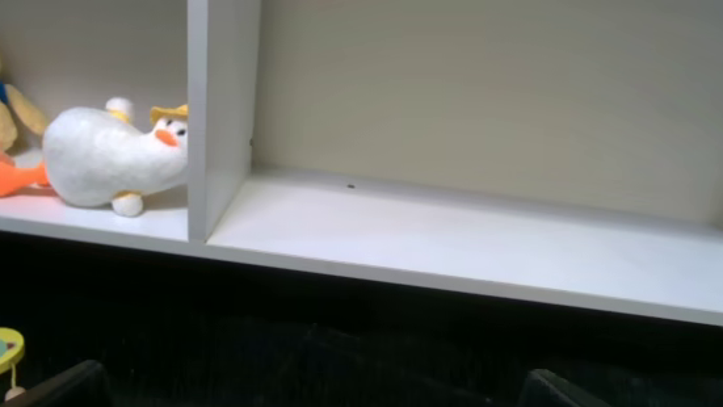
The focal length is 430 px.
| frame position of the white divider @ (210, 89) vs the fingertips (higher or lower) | higher |
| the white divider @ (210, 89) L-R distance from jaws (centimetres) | 8.4 to the left |
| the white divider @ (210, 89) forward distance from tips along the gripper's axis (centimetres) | 21.7 |
